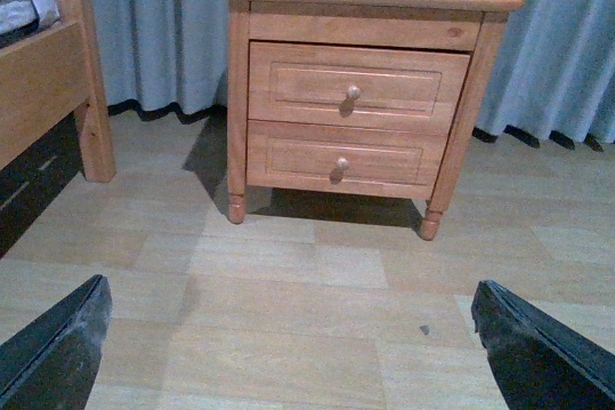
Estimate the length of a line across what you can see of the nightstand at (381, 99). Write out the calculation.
Physical span ≈ 42.8 cm
Endpoints: (229, 87), (478, 108)
Span in the image = √((478 - 229)² + (108 - 87)²) = 250 px
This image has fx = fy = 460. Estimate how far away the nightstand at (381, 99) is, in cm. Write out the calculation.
Distance = focal length × physical span / span in the image = 460 × 42.8 / 250 = 78.8 cm
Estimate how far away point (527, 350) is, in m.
0.083
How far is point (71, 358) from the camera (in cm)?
8.2
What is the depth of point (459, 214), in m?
1.030
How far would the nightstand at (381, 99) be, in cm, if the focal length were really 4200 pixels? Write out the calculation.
Distance = focal length × physical span / span in the image = 4200 × 42.8 / 250 = 719.0 cm
